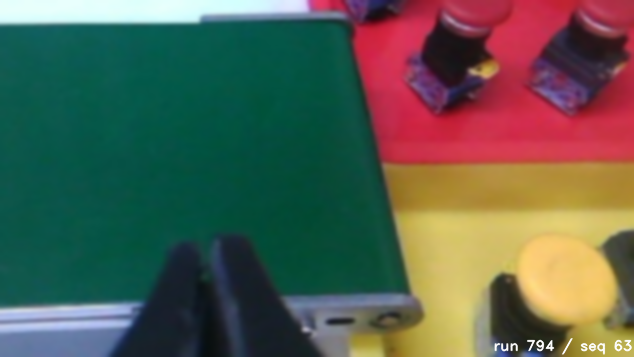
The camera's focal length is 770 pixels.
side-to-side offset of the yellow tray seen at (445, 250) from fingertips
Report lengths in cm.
right by 11.6 cm
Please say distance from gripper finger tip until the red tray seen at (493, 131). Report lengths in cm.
about 35.8 cm
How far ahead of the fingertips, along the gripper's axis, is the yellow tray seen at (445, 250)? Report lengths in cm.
about 23.9 cm
